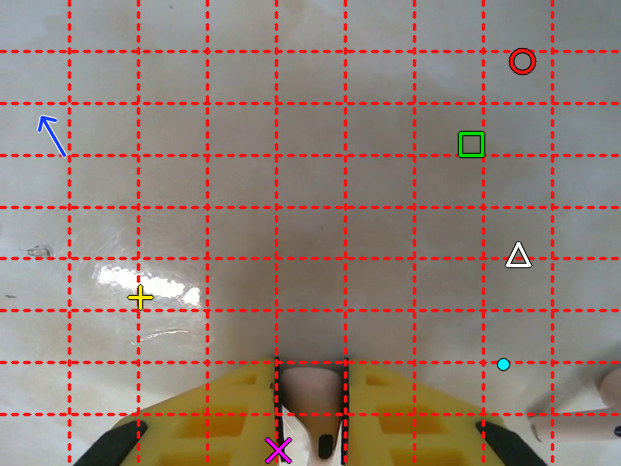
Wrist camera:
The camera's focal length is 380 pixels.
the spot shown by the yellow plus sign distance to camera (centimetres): 8.8
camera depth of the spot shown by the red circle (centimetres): 7.4
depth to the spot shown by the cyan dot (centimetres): 9.4
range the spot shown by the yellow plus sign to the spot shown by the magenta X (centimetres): 4.6
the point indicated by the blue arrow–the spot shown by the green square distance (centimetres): 8.7
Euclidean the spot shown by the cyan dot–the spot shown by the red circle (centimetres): 6.9
